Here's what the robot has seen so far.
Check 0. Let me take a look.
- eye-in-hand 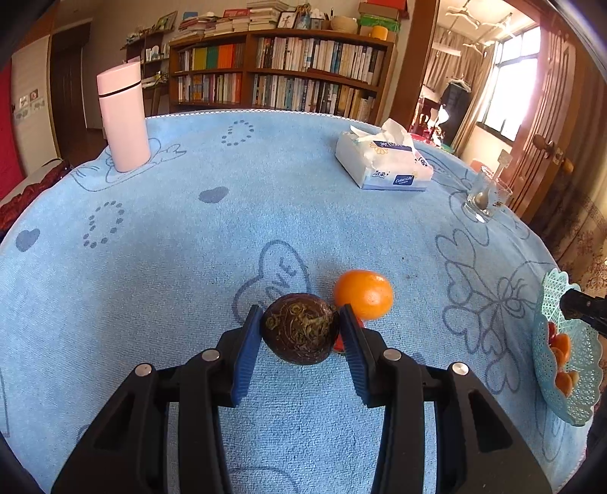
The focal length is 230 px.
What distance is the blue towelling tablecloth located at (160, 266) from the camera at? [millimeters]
163

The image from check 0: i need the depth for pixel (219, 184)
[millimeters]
245

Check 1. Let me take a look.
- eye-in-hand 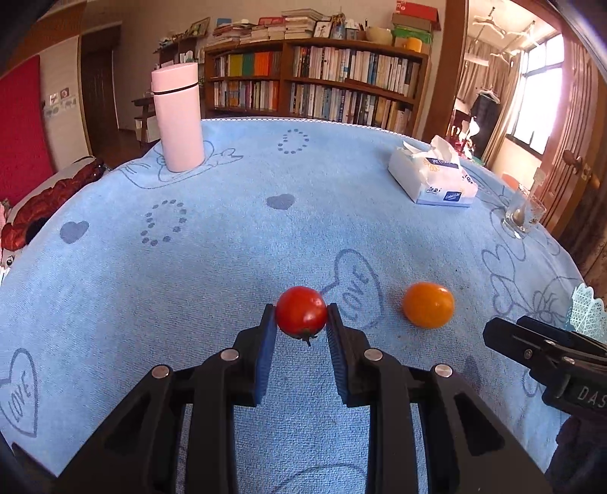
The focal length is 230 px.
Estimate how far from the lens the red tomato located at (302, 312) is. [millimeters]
108

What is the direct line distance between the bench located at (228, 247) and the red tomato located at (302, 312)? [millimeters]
113

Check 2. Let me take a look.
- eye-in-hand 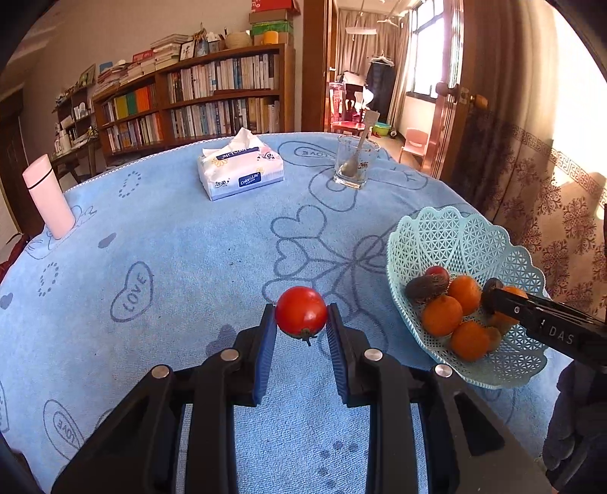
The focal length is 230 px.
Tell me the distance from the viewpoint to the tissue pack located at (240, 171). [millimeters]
324

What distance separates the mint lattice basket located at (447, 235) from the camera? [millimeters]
242

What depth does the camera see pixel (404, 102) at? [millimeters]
3430

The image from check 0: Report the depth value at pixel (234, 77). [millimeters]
1170

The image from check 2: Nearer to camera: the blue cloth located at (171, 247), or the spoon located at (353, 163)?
blue cloth

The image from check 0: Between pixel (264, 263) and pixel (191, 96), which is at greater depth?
pixel (191, 96)

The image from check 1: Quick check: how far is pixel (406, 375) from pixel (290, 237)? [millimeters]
161

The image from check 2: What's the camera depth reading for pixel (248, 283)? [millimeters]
226

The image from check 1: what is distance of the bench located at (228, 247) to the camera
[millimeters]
196

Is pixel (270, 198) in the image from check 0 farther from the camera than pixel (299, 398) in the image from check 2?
yes

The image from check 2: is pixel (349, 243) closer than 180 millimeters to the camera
no

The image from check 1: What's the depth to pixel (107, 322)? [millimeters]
122

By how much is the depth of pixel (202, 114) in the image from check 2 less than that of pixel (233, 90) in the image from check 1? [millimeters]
280

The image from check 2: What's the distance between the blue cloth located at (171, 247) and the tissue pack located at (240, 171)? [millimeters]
149

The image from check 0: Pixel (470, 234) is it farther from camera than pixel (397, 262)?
yes

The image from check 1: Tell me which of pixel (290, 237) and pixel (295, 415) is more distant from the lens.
pixel (290, 237)

